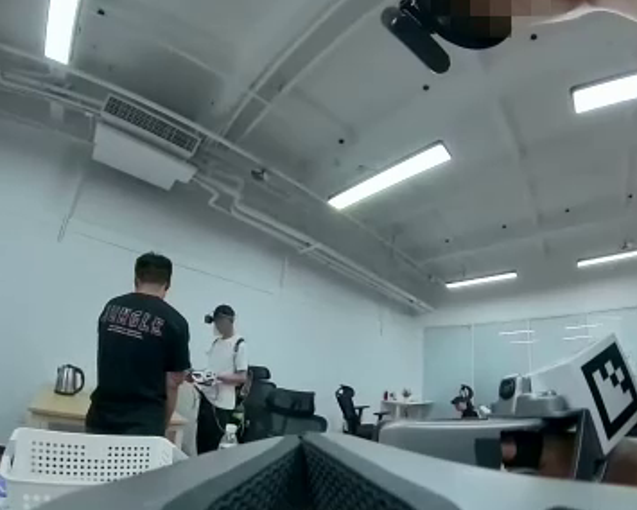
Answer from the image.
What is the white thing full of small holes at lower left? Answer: It is a white plastic basket.
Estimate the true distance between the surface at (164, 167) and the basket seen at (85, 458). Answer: 2.57 m
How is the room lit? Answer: Bright white ceiling lights
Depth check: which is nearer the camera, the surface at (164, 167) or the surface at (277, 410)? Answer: the surface at (277, 410)
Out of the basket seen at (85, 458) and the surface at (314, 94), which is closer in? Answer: the basket seen at (85, 458)
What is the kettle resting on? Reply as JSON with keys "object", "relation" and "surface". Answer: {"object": "kettle", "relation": "on", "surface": "wooden table"}
